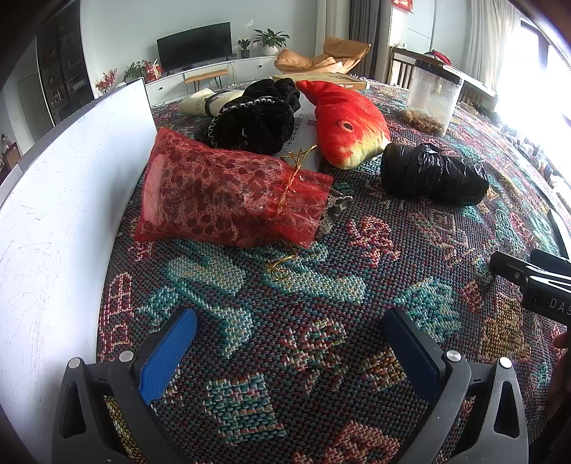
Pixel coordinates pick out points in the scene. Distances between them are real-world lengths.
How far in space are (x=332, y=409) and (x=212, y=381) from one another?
6.0cm

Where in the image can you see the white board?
(64,213)

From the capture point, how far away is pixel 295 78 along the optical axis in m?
0.369

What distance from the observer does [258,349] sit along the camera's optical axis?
0.102m

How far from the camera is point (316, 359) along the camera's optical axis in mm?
99

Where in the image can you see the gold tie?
(285,186)

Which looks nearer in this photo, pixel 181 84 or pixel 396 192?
pixel 396 192

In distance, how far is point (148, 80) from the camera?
5.338ft

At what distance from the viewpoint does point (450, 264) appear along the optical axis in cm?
13.0

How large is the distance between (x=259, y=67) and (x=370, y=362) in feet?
9.462

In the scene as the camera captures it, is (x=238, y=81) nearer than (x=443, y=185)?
No

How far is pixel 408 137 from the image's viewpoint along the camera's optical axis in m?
0.248

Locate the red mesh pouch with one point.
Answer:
(221,192)

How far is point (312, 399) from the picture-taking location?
8.6 centimetres

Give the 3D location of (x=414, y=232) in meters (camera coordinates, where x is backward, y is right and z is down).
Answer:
(-0.148, 0.096, -0.010)

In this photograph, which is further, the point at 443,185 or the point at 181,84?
the point at 181,84

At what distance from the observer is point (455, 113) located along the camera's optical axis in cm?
41.3

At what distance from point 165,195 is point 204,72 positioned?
8.904ft

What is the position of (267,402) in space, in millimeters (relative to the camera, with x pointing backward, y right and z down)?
(-85, -10, 75)

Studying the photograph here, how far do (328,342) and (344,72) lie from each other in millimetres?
2226
